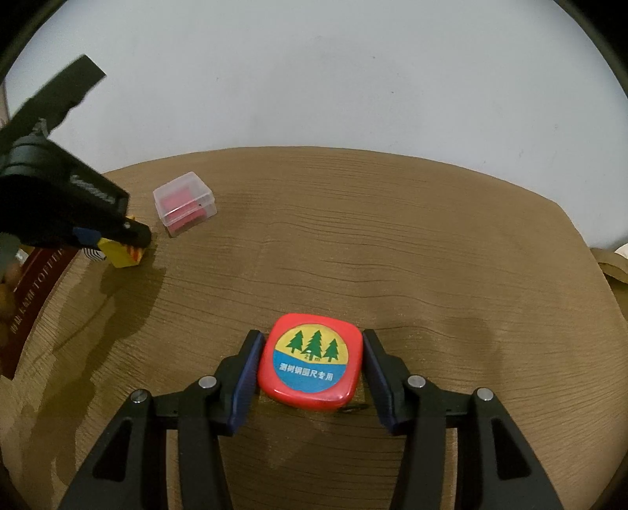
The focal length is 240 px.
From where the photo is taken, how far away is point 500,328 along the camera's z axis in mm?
130

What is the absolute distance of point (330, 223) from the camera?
203 mm

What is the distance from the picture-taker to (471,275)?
162 millimetres

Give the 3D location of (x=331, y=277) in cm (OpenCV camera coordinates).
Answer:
(1.4, 0.6, 16.5)

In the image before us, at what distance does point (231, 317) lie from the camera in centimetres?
14.6

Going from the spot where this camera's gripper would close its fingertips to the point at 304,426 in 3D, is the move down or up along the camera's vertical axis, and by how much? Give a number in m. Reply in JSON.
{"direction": "down", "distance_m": 0.044}

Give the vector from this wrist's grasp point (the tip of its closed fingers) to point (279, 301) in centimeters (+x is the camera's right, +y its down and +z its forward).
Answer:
(-2.2, -1.6, 2.5)

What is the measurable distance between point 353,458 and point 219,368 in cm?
8.0

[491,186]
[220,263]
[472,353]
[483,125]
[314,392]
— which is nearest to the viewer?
[314,392]

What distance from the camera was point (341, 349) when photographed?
0.335 feet

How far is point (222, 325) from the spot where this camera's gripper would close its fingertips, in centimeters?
5.9

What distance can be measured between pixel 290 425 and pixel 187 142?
39.5cm

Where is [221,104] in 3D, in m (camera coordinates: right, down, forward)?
(-0.124, -0.229, 0.258)

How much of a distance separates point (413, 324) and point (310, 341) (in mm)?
74

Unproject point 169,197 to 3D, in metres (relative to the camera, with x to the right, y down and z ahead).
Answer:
(-0.140, -0.071, 0.199)

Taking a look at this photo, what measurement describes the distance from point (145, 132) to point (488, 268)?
516 millimetres

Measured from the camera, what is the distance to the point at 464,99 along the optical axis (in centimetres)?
19.5

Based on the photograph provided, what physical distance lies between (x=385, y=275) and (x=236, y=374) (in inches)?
4.78

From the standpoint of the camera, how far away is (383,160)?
0.288 m

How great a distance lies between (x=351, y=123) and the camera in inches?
10.30

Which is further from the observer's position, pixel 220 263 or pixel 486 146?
pixel 486 146

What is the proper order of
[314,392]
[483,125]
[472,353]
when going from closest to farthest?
1. [314,392]
2. [472,353]
3. [483,125]

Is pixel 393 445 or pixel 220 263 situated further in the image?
pixel 220 263

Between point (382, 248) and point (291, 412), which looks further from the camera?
point (382, 248)

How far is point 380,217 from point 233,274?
0.135 metres

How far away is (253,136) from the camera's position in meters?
0.294

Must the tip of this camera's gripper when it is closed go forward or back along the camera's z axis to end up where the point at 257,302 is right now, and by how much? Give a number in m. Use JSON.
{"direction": "forward", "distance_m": 0.024}
